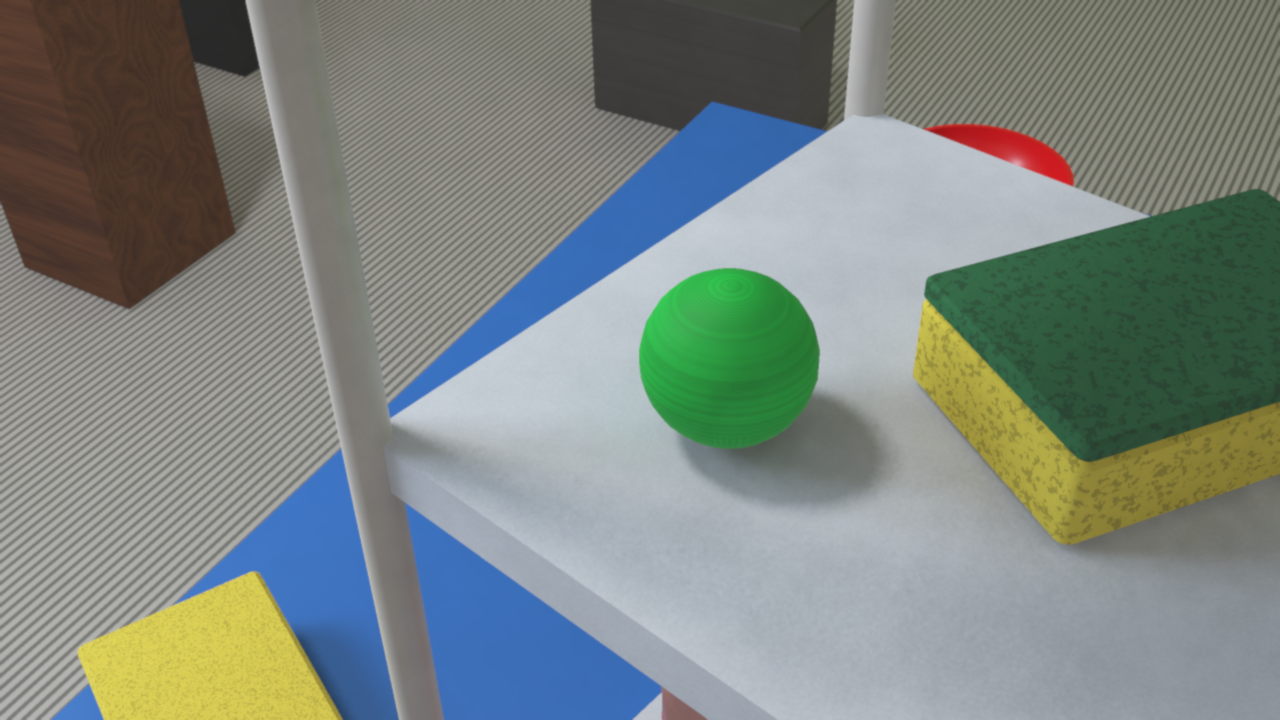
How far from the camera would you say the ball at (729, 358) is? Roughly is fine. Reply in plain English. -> The ball at (729, 358) sits about 304 mm away.
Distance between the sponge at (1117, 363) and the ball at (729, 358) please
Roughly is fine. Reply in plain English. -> Close to 86 mm.
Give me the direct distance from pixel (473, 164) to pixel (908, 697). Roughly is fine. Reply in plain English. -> They're about 1932 mm apart.
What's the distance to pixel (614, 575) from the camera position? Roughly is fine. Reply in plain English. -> Close to 302 mm.
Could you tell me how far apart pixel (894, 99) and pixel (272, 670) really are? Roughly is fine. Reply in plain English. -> It's about 1927 mm.
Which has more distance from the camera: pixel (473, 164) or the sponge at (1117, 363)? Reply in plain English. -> Pixel (473, 164).
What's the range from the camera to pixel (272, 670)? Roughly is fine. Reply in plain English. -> Pixel (272, 670) sits about 521 mm away.
